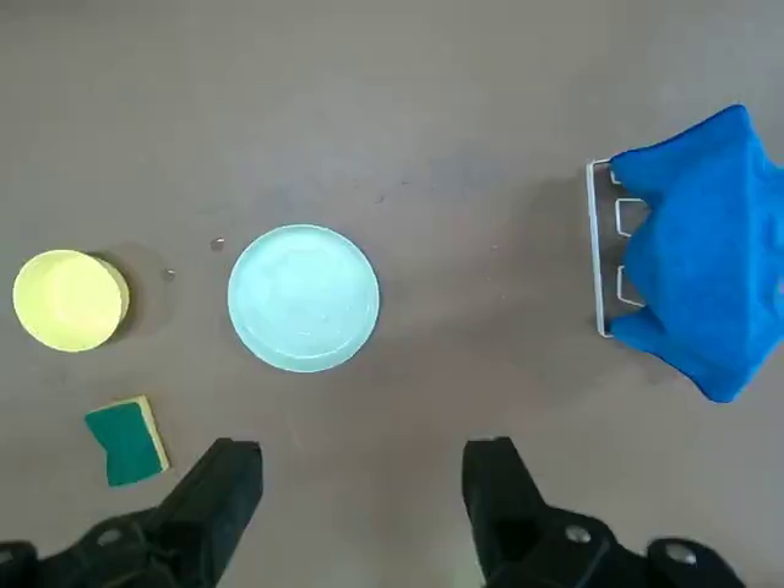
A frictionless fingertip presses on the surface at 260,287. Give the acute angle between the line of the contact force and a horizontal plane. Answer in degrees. 83°.
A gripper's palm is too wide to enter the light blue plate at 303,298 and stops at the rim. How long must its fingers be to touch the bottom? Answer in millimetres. 14 millimetres.
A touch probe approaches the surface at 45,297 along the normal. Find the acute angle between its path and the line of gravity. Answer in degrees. 60°.
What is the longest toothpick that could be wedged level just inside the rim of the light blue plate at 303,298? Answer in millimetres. 171 millimetres.
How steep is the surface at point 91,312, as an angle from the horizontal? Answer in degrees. 1°.
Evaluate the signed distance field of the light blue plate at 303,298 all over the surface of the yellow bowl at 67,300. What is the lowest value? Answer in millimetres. 116 millimetres.
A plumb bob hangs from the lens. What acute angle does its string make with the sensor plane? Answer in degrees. 80°.
